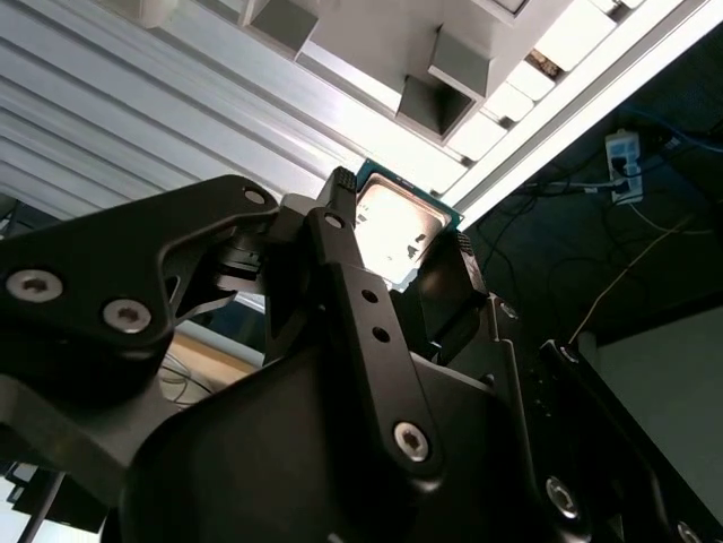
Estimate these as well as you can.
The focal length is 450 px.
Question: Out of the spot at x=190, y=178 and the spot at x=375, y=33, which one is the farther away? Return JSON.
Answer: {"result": "spot at x=190, y=178"}

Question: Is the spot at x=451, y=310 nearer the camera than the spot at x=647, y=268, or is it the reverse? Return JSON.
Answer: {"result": "spot at x=451, y=310"}

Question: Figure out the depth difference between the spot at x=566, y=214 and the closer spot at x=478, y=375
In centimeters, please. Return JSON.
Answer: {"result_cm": 127.0}

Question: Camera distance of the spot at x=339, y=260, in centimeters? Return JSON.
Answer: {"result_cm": 9.9}

